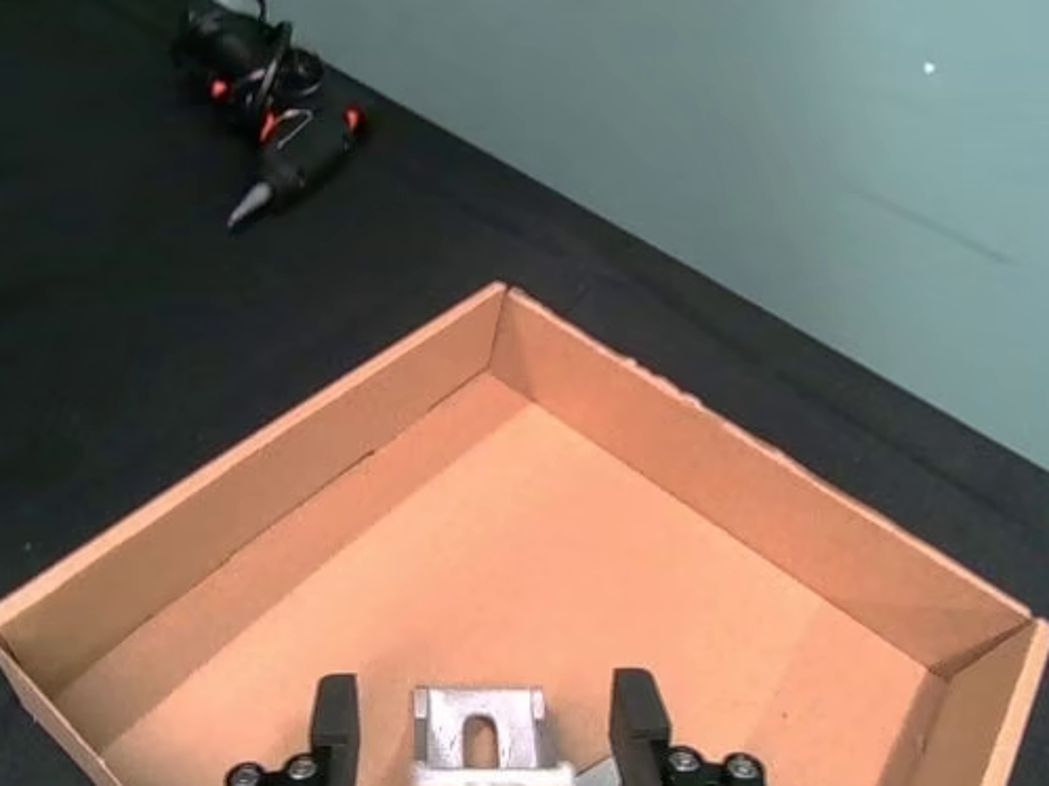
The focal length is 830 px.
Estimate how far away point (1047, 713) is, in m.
0.258
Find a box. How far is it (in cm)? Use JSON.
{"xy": [501, 507], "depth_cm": 28.1}
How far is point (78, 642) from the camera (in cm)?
21.3
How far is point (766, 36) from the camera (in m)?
0.579
